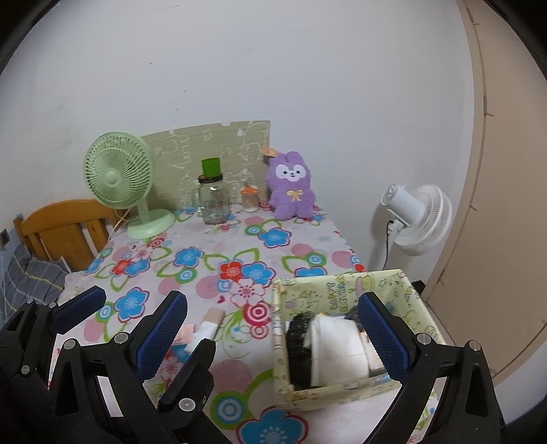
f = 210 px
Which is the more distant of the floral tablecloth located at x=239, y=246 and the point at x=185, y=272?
The floral tablecloth located at x=239, y=246
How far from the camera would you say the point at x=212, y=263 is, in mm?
451 mm
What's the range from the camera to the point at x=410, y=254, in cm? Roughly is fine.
66 cm
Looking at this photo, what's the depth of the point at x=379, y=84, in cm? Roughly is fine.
54 cm
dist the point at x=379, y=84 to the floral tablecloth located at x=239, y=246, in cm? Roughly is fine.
74 cm
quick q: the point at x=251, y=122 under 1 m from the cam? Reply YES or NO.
YES
